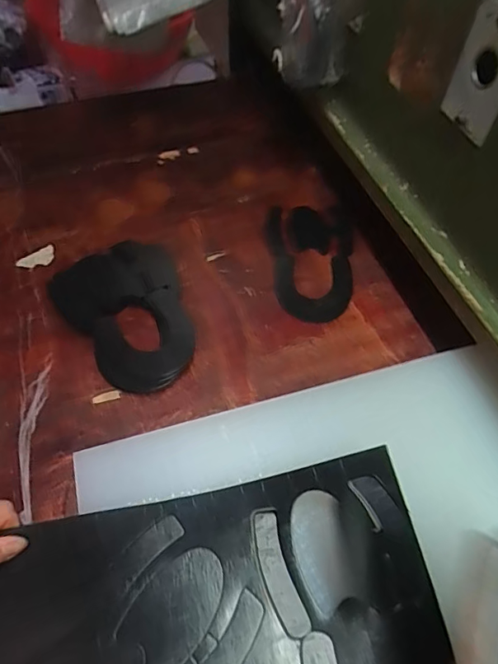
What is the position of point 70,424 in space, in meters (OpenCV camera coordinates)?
(-0.168, 0.088, 0.449)

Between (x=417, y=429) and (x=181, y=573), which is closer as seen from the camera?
(x=181, y=573)

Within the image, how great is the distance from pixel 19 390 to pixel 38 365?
31 mm

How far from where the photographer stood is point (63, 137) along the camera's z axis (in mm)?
778

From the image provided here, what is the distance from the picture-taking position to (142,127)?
719mm

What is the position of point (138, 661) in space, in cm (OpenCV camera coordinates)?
(-7.4, 22.3, 32.1)

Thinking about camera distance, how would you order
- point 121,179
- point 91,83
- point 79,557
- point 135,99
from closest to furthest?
point 79,557, point 121,179, point 135,99, point 91,83

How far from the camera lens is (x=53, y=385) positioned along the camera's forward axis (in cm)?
47.2

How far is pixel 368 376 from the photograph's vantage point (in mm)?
444

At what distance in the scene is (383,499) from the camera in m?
0.353

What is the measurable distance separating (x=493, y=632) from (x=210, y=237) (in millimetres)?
479

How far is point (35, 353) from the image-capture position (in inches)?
19.47

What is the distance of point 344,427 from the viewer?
16.24 inches

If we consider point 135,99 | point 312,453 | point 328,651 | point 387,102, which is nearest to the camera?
point 328,651

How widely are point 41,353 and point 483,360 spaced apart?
424 mm

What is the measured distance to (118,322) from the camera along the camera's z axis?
0.512m

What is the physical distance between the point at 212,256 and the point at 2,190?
1.017 ft

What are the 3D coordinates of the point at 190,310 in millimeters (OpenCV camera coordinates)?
(-66, -24, 530)

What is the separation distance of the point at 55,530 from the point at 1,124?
0.653 metres

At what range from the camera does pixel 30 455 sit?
42.9 cm

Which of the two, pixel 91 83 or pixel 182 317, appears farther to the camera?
pixel 91 83

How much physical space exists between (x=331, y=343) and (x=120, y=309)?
9.07 inches

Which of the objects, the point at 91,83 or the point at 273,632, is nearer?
the point at 273,632
